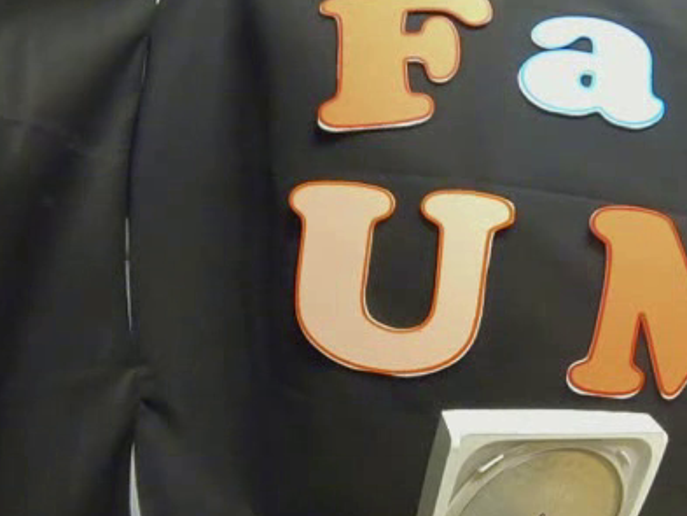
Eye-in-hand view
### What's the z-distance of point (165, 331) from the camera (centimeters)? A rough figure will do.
Somewhere near 90 centimeters.

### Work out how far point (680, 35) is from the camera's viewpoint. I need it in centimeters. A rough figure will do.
It's about 77 centimeters away.

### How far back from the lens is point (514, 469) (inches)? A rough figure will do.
Roughly 16 inches from the viewpoint.

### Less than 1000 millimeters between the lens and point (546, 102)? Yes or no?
yes

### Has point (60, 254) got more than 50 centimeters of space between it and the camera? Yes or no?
yes

